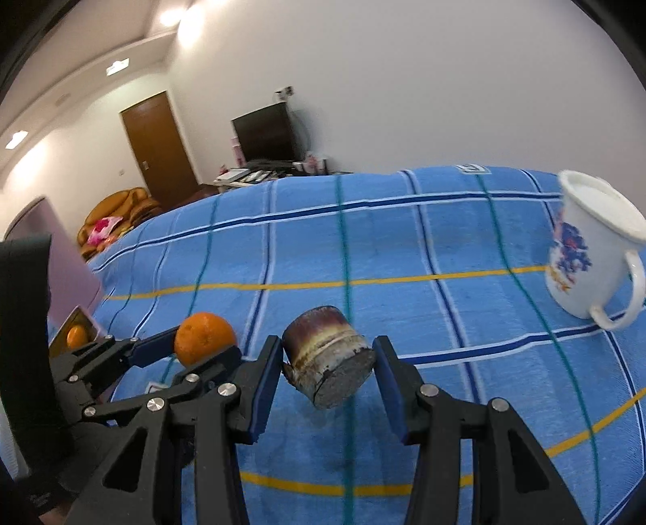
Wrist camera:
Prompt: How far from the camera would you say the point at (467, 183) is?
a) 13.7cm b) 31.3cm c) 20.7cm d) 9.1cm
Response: c

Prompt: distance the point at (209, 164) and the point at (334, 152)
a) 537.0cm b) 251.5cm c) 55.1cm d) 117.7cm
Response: b

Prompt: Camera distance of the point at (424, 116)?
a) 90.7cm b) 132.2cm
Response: a

